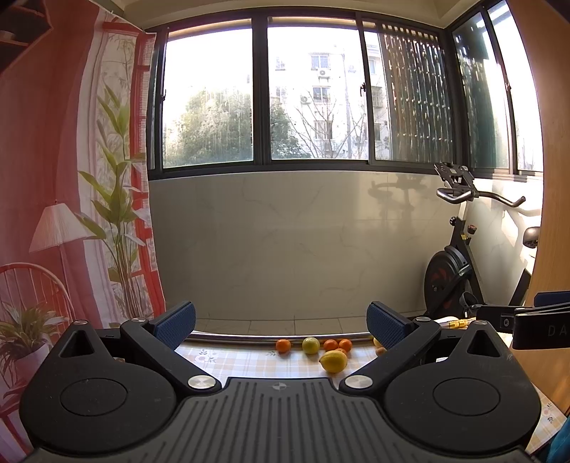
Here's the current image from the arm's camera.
1. What distance separates the surface at x=361, y=298 from the camera, in feet? Roughly is fine. Reply in plain English.
The depth is 5 feet.
2. Between the surface at x=409, y=292 and the surface at x=127, y=162, which is further from where the shot was taken? Reply in plain English.
That's the surface at x=409, y=292.
3. What depth does the camera see the surface at x=260, y=137 at, in feet? Roughly is fine. Reply in plain English.
Its depth is about 5 feet.
4. What is the true 3D distance from the surface at x=295, y=294 to the surface at x=127, y=162, in feet? Roughly is fine. Reply in plain English.
The distance is about 4 feet.
5. How far off is the surface at x=241, y=331 from whoever took this picture, in feet? Roughly is fine. Reply in plain English.
Estimated at 5 feet.
6. what is distance of the surface at x=309, y=237 to the camera
Give it in feet. Roughly is fine. Reply in plain English.
Depth: 5 feet.
